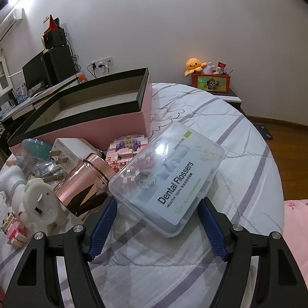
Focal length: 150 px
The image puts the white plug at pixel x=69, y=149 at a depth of 0.124 meters.
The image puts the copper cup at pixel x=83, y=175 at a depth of 0.110 meters.
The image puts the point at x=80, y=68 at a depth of 1.228 meters.
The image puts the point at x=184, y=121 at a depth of 0.210 meters.
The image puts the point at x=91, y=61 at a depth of 1.186 meters.
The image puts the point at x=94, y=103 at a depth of 0.331 meters.
